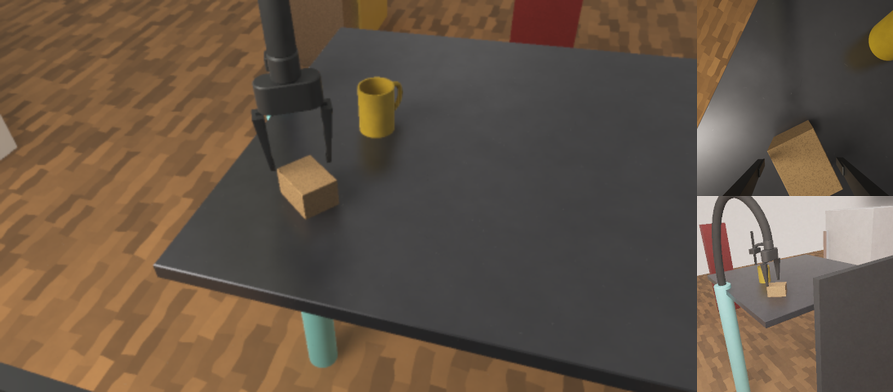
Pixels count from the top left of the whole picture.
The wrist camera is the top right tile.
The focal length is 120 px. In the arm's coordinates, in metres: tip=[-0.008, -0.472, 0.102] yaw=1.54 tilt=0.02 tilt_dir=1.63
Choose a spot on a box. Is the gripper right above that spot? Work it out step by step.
Box: pixel (803, 163)
Going straight down, the gripper lands at: (799, 158)
Offset right in the picture ≈ 0.004 m
Offset up in the picture ≈ -0.006 m
Picture right, in the arm's axes = (cos(yaw), sin(yaw)) = (cos(1.54), sin(1.54)) = (0.031, 1.000)
Picture up, in the arm's axes = (-sin(yaw), cos(yaw)) = (-1.000, 0.031)
Move = offset right * picture right + offset up * picture up = 0.004 * (0.031, 1.000) + (-0.006) * (-1.000, 0.031) = (0.006, 0.004) m
Target = tip + move = (-0.008, -0.472) + (0.006, 0.004) = (-0.002, -0.468) m
Length of the move = sqrt(0.006^2 + 0.004^2) = 0.007 m
Lined up (within 0.02 m)? 0.007 < 0.02, so yes
